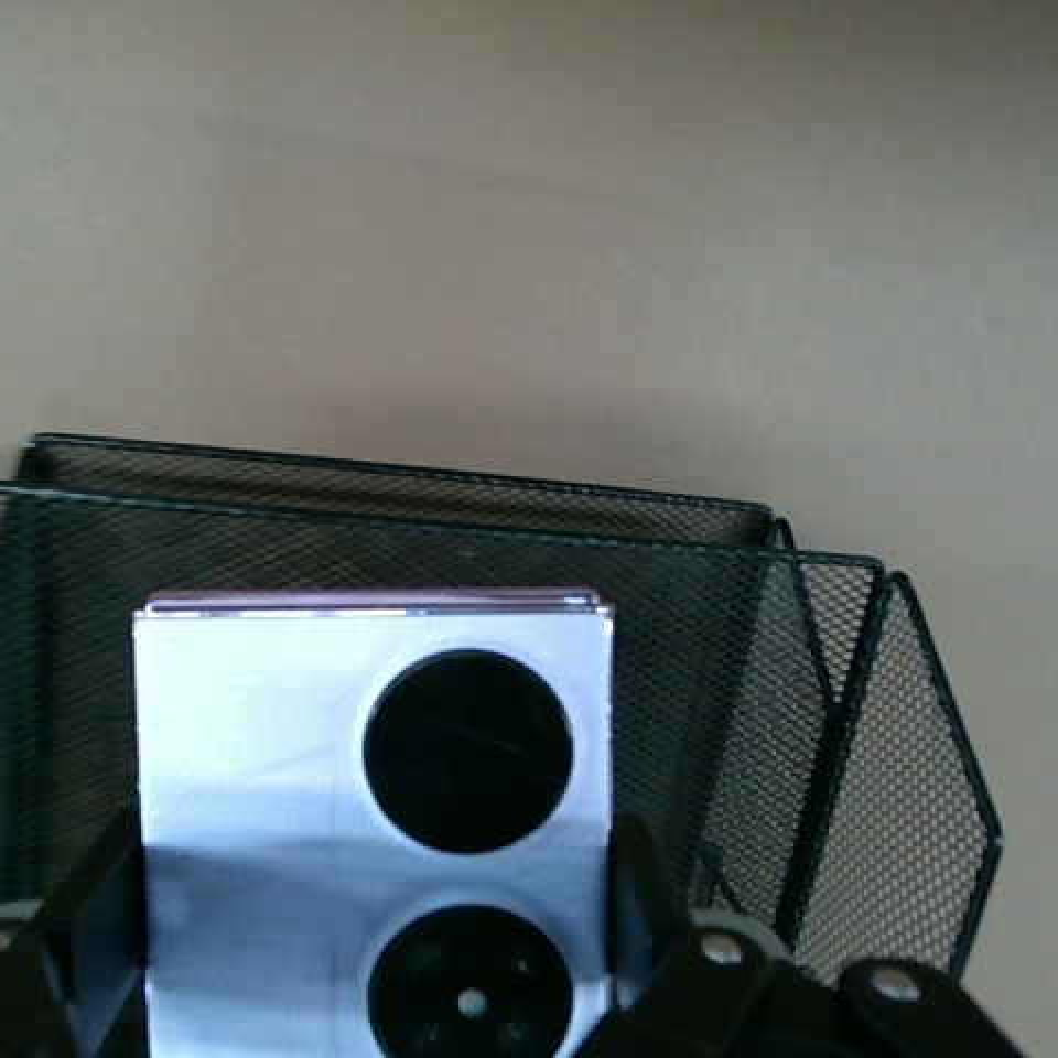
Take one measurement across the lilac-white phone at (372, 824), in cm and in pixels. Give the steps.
Real size: about 7.5 cm
Endpoints: (141, 826), (610, 822)
Size in the image = sqrt((610 - 141)^2 + (826 - 822)^2) = 469 px
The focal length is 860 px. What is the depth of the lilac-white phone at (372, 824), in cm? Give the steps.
Depth = focal length * real size / size in the image = 860 * 7.5 / 469 = 13.8 cm
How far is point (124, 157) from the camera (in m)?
0.24
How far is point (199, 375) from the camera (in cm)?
25.6
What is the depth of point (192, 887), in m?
0.14
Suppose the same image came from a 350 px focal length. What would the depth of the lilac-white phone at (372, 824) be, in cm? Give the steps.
Depth = focal length * real size / size in the image = 350 * 7.5 / 469 = 5.6 cm
